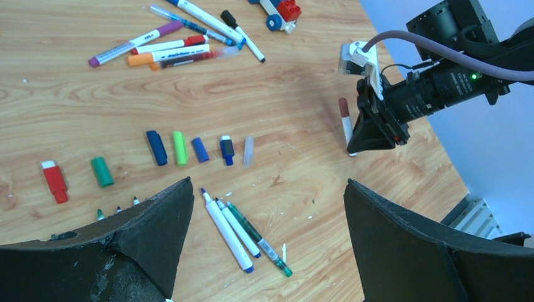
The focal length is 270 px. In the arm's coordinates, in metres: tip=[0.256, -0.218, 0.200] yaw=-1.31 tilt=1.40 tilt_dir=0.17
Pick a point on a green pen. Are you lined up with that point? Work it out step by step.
Green pen: at (250, 231)
Going straight down, the gripper lands at: (186, 240)
Error right in the picture ≈ 0.073 m
Error up in the picture ≈ 0.016 m
Picture right, in the arm's axes = (cos(yaw), sin(yaw)) = (cos(-1.31), sin(-1.31)) = (0.258, -0.966)
Picture up, in the arm's axes = (-sin(yaw), cos(yaw)) = (0.966, 0.258)
Move = error right · picture right + error up · picture up = 0.073 · (0.258, -0.966) + 0.016 · (0.966, 0.258) = (0.034, -0.066) m
New position = tip + move = (0.256, -0.218) + (0.034, -0.066) = (0.290, -0.284) m
Length of the move = √(0.034² + (-0.066)²) = 0.074 m
Lined up (within 0.02 m)? 0.074 ≥ 0.02, so no
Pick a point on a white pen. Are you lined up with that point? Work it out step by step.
White pen: at (223, 226)
Going straight down, the gripper lands at: (186, 240)
Error right in the picture ≈ 0.037 m
Error up in the picture ≈ 0.018 m
Picture right, in the arm's axes = (cos(yaw), sin(yaw)) = (cos(-1.31), sin(-1.31)) = (0.258, -0.966)
Picture up, in the arm's axes = (-sin(yaw), cos(yaw)) = (0.966, 0.258)
Move = error right · picture right + error up · picture up = 0.037 · (0.258, -0.966) + 0.018 · (0.966, 0.258) = (0.027, -0.031) m
New position = tip + move = (0.256, -0.218) + (0.027, -0.031) = (0.283, -0.249) m
Length of the move = √(0.027² + (-0.031)²) = 0.041 m
Lined up (within 0.02 m)? 0.041 ≥ 0.02, so no
